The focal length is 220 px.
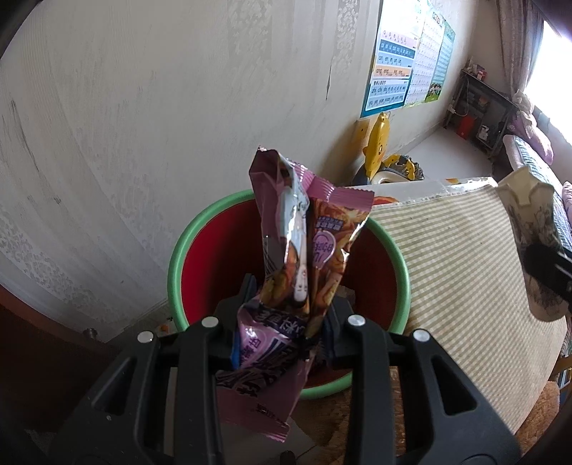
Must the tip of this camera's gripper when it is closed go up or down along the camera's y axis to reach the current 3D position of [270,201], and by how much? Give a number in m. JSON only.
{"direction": "up", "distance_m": 0.045}

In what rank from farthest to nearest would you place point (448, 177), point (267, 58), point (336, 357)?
point (448, 177) > point (267, 58) > point (336, 357)

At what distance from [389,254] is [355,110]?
53.5 centimetres

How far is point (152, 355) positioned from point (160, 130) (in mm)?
324

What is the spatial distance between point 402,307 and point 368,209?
4.87 inches

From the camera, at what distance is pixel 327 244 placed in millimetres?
98

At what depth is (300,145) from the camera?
20.93 inches

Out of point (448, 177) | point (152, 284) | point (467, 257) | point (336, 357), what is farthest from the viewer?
point (448, 177)

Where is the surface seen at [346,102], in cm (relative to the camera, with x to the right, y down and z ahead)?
(17.0, -34.3, 52.9)

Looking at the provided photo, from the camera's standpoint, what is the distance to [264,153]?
0.332ft

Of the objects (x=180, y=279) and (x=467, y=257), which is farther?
(x=467, y=257)

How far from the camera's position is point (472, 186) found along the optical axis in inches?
14.47

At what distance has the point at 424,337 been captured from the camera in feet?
0.201

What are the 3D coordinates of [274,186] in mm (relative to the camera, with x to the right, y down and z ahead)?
(-5, -16, 93)

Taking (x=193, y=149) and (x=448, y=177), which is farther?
(x=448, y=177)

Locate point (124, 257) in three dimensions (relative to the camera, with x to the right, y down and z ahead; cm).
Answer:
(-32.9, 6.5, 35.8)

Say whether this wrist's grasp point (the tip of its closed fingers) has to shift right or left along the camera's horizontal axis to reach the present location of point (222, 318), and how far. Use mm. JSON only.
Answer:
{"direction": "left", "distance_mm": 25}

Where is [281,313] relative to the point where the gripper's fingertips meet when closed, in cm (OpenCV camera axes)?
(-0.1, -0.1, -5.2)

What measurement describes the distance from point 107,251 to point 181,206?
0.182m

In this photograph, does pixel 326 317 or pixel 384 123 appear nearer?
pixel 326 317

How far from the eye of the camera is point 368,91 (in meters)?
0.558

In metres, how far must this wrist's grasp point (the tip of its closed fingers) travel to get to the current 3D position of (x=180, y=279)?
0.117

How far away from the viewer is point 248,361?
7.2 centimetres

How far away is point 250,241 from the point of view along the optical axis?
1.027 ft

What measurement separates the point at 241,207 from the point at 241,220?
1.9cm

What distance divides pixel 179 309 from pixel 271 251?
13.9 cm

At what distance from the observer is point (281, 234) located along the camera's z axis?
0.075 meters
